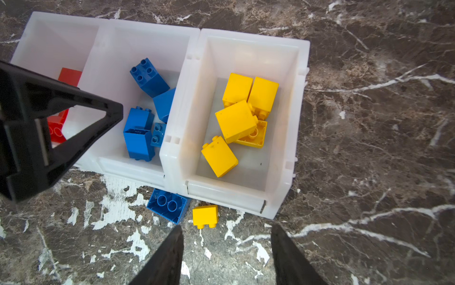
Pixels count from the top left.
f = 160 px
Would a robot that believes the blue lego at (147, 77) is further right than the yellow brick at (237, 122) in this view be mistaken? Yes.
Tap the yellow brick at (237, 122) on its left side, camera view. Does the yellow brick at (237, 122) end up farther or closer, relative to the blue lego at (147, 77)? Farther.
If the picture were mirrored top-to-bottom, would the yellow brick at (237, 122) then sit nearer the top edge than the blue lego at (147, 77)? Yes.
